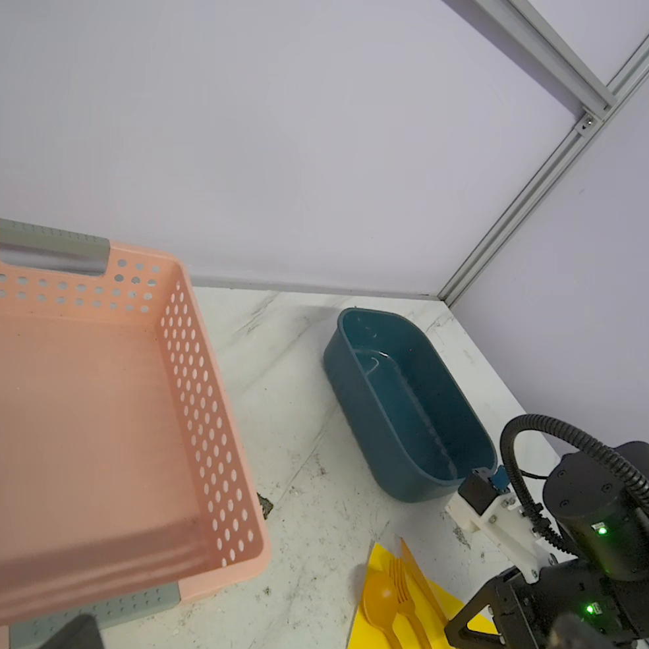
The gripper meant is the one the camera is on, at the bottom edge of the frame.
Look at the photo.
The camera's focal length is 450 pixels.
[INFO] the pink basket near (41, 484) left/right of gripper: left
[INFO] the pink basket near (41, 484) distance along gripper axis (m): 0.20
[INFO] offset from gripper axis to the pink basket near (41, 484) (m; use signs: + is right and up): (-0.21, -0.12)
